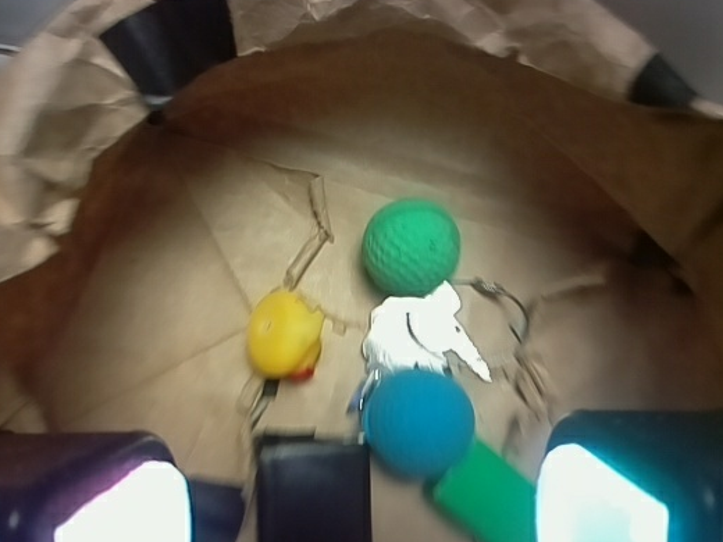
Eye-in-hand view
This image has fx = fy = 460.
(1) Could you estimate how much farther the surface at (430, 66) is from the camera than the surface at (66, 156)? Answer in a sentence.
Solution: The surface at (430, 66) is farther from the camera than the surface at (66, 156) by 6.6 centimetres.
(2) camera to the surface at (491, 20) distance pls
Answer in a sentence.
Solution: Relative to the camera, the surface at (491, 20) sits at a depth of 15.5 centimetres.
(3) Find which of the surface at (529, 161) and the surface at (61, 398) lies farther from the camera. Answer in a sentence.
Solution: Of the pair the surface at (529, 161) and the surface at (61, 398), the one farther out is the surface at (529, 161).
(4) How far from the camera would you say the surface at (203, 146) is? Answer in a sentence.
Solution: The distance between the camera and the surface at (203, 146) comes out to 21.2 centimetres.
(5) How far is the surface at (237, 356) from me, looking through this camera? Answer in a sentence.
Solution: Measured from the camera, the surface at (237, 356) is 18.6 centimetres away.
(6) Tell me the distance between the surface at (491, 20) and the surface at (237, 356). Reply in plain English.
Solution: Straight-line distance, the surface at (491, 20) to the surface at (237, 356): 15.5 centimetres.
